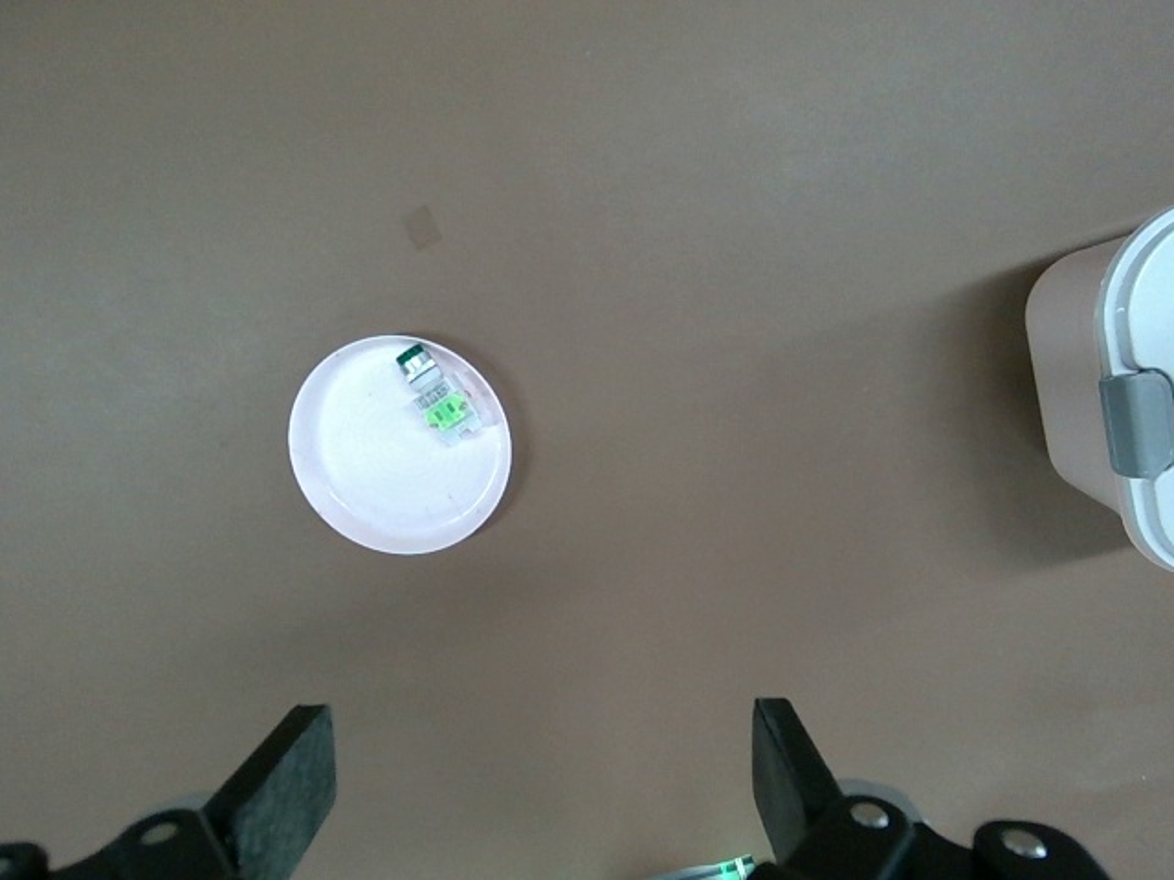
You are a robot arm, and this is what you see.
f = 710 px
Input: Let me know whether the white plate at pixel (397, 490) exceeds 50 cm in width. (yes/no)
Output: no
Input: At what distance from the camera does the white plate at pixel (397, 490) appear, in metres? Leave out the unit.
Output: 0.610
